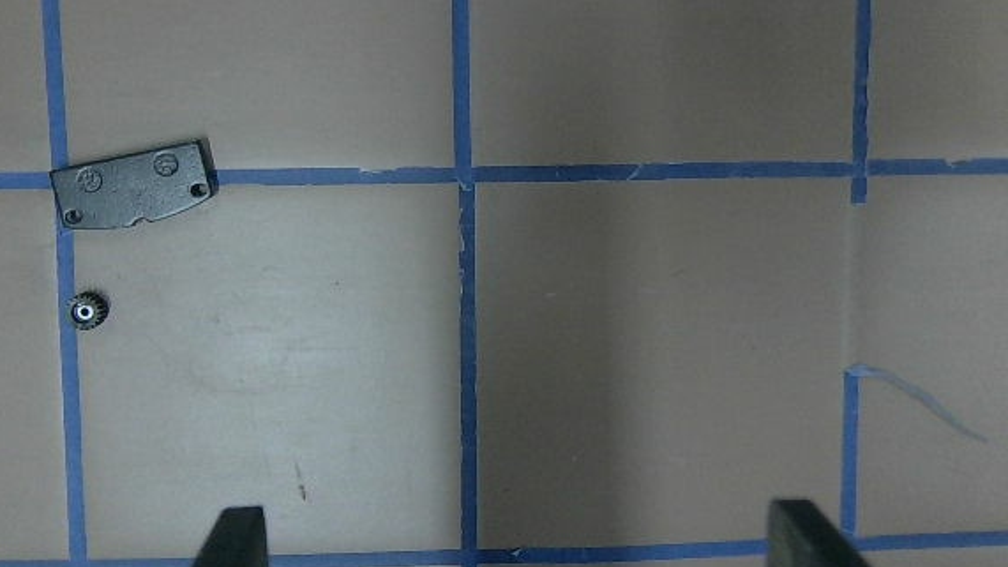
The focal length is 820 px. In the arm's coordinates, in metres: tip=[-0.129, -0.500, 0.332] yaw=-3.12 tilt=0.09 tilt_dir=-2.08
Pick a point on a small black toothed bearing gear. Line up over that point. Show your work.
Small black toothed bearing gear: pixel (87, 309)
Going straight down, the gripper lands at: (448, 300)
Offset right in the image ≈ -0.216 m
Offset up in the image ≈ 0.001 m
Image right, in the arm's axes = (cos(yaw), sin(yaw)) = (cos(-3.12), sin(-3.12)) = (-1.000, -0.022)
Image up, in the arm's axes = (-sin(yaw), cos(yaw)) = (0.022, -1.000)
Move = offset right × image right + offset up × image up = -0.216 × (-1.000, -0.022) + 0.001 × (0.022, -1.000) = (0.216, 0.004) m
Target = tip + move = (-0.129, -0.500) + (0.216, 0.004) = (0.087, -0.496) m
Distance to move = √(0.216² + 0.004²) = 0.216 m
Lined up before the move (within 0.02 m)? 0.216 ≥ 0.02, so no
